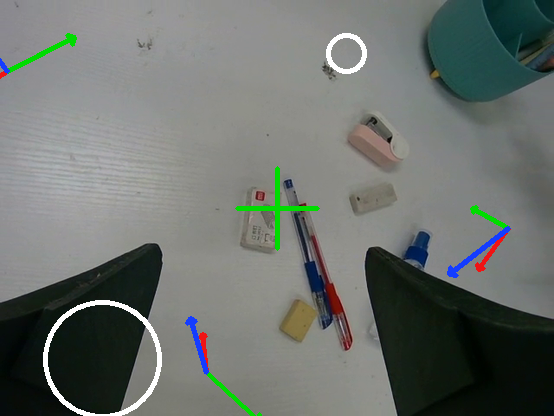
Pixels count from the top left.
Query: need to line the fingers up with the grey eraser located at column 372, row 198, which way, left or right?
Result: Right.
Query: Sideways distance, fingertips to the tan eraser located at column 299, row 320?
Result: Right 2.9cm.
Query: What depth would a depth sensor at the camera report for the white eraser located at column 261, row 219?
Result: Approx. 31.1cm.
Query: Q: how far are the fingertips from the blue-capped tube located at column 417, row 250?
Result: Approx. 26.7cm.
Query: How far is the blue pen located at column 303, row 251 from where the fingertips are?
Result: Approx. 19.0cm.
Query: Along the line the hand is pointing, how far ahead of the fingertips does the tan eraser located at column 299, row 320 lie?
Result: Approx. 4.0cm.
